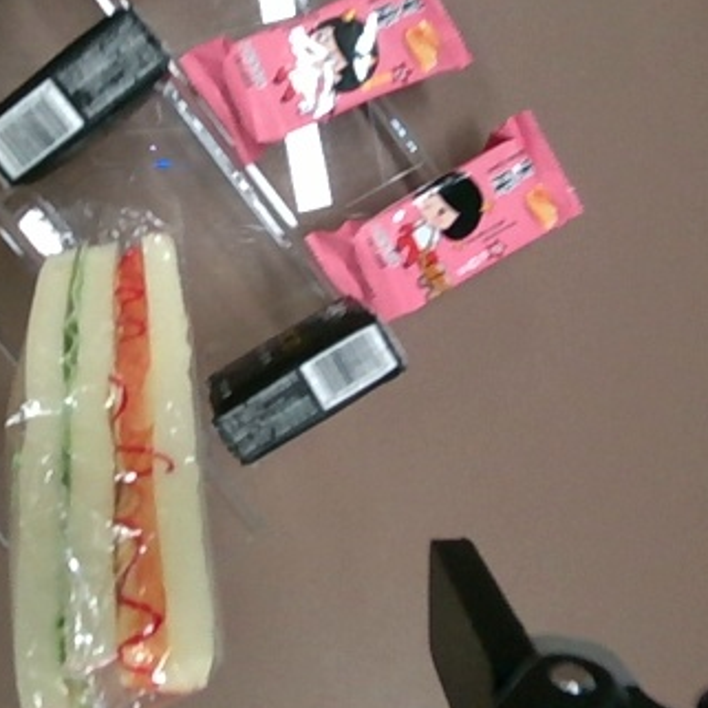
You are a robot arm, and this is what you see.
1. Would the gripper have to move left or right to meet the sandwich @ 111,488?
Left.
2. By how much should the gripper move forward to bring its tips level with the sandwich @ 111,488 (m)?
~0.078 m.
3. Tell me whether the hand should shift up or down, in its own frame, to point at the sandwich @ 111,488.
Down.
